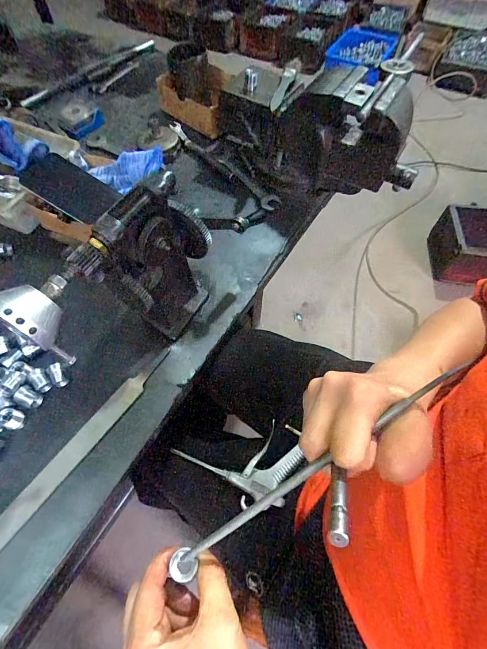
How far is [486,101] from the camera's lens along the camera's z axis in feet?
6.278

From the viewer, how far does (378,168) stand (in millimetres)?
504

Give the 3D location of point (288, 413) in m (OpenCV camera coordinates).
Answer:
(0.067, 0.134, 0.498)

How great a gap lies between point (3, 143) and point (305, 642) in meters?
0.729

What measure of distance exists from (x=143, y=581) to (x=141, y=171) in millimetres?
500

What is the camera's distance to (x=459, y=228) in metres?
1.152

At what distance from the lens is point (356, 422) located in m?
0.203

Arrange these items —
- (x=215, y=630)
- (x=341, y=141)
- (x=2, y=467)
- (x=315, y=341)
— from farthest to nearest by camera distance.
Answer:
(x=315, y=341) → (x=341, y=141) → (x=2, y=467) → (x=215, y=630)

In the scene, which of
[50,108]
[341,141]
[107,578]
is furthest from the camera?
[107,578]

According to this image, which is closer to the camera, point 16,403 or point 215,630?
point 215,630

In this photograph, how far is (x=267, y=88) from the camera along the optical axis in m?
0.521

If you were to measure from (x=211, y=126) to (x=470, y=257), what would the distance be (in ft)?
3.370

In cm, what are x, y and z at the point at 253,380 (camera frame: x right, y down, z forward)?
(1.5, 8.6, 50.0)

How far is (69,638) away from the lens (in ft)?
2.280

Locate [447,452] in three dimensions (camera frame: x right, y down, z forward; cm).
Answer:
(15.5, 9.7, 25.3)

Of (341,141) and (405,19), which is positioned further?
(405,19)

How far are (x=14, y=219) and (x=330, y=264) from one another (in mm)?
988

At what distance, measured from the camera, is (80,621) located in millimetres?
716

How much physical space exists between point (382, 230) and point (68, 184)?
1183 mm

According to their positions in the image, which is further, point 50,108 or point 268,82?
point 50,108

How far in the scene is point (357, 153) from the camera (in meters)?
0.478

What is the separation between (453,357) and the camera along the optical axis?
0.290m

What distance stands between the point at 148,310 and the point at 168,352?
0.196ft
